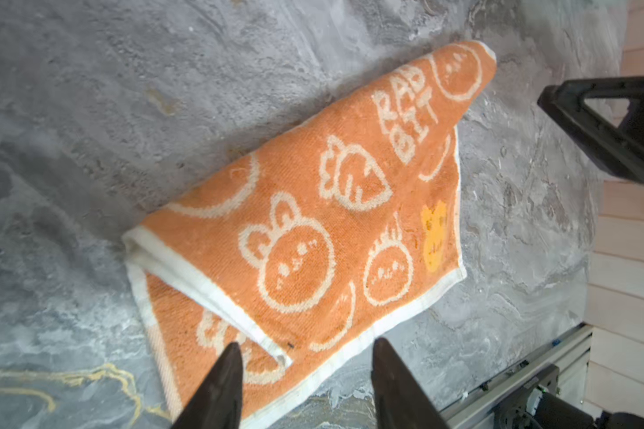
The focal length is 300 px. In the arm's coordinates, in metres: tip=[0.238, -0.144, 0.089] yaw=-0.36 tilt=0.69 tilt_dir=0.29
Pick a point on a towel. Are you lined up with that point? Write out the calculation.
Towel: at (308, 250)
Where the gripper would land if lowered vertically: (235, 291)
Gap right in the picture ~ 0.044 m
Gap up in the picture ~ 0.012 m
Picture right, in the arm's axes = (cos(yaw), sin(yaw)) = (cos(-0.36), sin(-0.36)) = (0.936, -0.352)
Picture up, in the arm's axes = (-sin(yaw), cos(yaw)) = (0.352, 0.936)
Move = gap right * picture right + gap up * picture up = 0.044 * (0.936, -0.352) + 0.012 * (0.352, 0.936) = (0.045, -0.004) m
Target = tip + move = (0.238, -0.144) + (0.045, -0.004) = (0.283, -0.148) m
Distance to move = sqrt(0.045**2 + (-0.004)**2) = 0.045 m
Lined up (within 0.02 m)? 0.045 >= 0.02, so no
